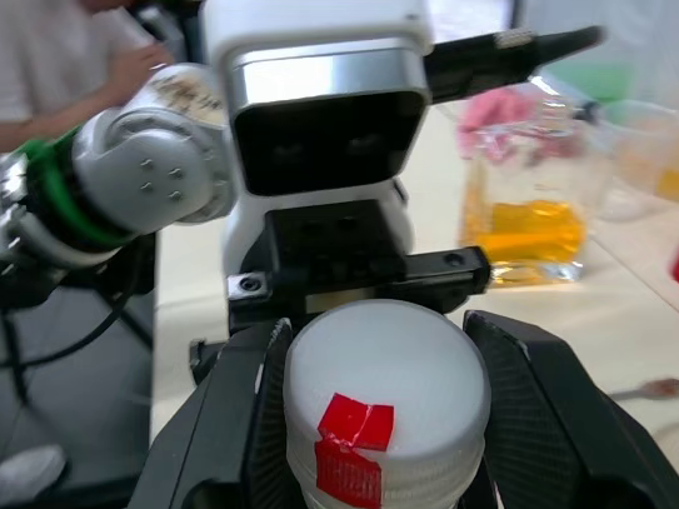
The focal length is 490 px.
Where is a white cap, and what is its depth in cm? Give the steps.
Position in the image: (392, 353)
Edge pixels: (286, 412), (488, 412)
Span in pixels = 488 − 286 = 202 px
Actual span ≈ 3.3 cm
Distance = focal length × actual span ÷ span in pixels = 490 × 3.3 ÷ 202 = 8.0 cm
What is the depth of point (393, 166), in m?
0.125
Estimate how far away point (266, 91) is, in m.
0.091
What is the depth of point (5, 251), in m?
0.232
